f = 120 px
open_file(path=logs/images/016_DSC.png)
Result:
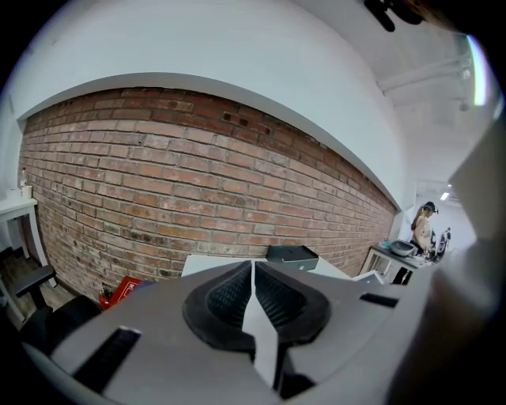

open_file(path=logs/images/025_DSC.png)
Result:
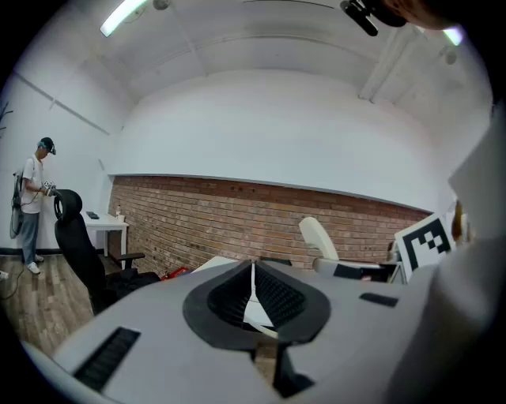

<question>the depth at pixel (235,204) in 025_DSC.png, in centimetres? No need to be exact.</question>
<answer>105</answer>
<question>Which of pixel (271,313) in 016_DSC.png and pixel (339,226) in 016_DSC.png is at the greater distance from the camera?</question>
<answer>pixel (339,226) in 016_DSC.png</answer>
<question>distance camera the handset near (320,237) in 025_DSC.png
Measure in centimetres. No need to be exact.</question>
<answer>18</answer>
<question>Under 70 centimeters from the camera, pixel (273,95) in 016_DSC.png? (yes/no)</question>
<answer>yes</answer>
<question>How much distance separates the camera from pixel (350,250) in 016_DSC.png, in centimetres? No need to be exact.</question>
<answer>94</answer>
